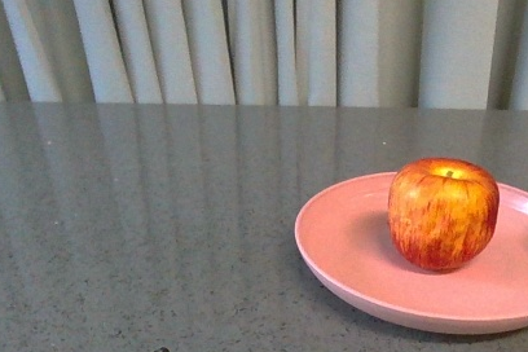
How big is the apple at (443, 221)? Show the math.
True size ≈ 7.2 cm
Edges: (443, 158), (443, 269)
Size in the image = 269 − 158 = 111 px
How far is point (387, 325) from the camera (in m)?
0.294
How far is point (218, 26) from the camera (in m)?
0.661
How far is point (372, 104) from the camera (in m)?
0.722
